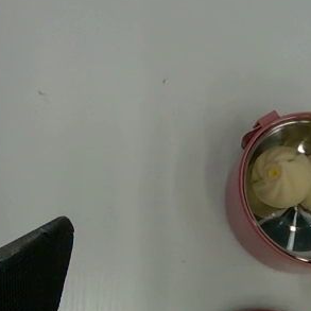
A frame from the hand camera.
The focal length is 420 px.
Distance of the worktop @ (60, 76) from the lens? 45.9 cm
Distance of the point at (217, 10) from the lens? 49.3 cm
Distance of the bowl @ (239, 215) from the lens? 36.5 cm
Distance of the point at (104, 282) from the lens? 38.7 cm
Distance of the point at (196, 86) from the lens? 45.7 cm
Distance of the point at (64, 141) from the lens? 43.4 cm
